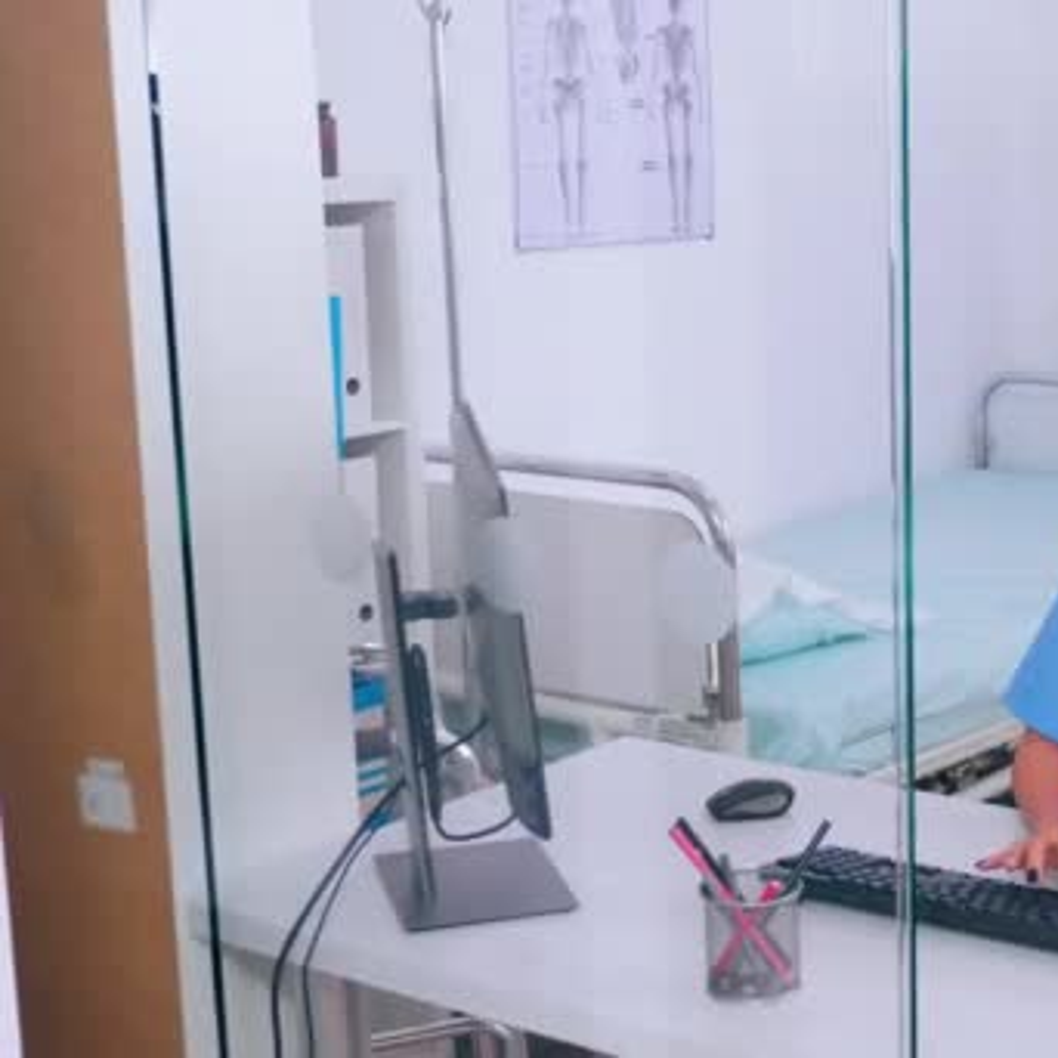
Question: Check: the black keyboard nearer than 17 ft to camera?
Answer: yep

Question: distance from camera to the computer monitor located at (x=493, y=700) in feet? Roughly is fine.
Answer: about 10 ft

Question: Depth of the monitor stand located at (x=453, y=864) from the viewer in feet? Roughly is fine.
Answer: about 11 ft

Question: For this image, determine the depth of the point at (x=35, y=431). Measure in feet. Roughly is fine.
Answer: about 11 ft

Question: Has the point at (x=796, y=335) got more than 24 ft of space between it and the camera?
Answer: nope

